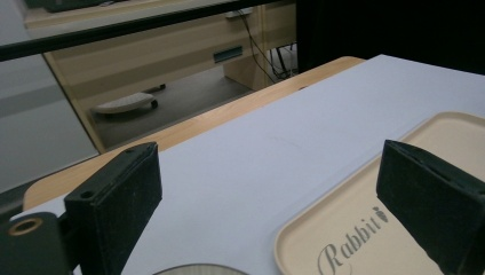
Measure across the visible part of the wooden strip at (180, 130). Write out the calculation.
Real size ≈ 77.9 cm
Endpoints: (24, 199), (349, 56)
Size in the image = sqrt((349 - 24)^2 + (199 - 56)^2) = 355 px
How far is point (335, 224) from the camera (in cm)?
25.6
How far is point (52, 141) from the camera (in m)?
1.160
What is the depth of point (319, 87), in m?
0.520
